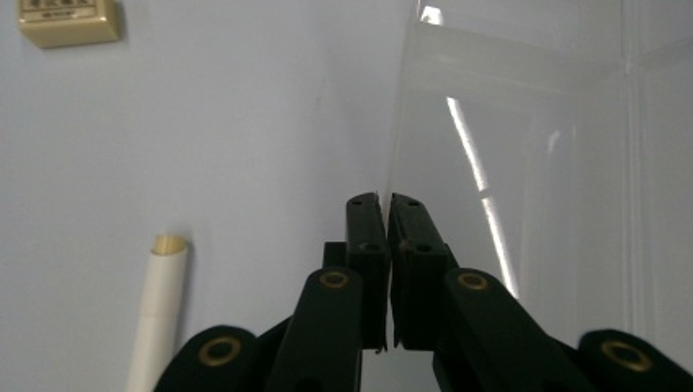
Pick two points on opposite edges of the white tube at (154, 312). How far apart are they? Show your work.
Physical span ≈ 1.3 cm
Edge pixels: (139, 310), (179, 317)
Apparent span = √((179 - 139)² + (317 - 310)²) = 41 px
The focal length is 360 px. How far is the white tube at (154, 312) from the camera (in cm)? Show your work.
Distance from the camera = focal length · physical span / apparent span = 360 · 1.3 / 41 = 11.4 cm
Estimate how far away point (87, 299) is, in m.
0.131
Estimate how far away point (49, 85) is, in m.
0.150
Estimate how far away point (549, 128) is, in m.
0.108
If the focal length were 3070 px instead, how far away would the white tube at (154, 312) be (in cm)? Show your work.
Distance from the camera = focal length · physical span / apparent span = 3070 · 1.3 / 41 = 97.3 cm
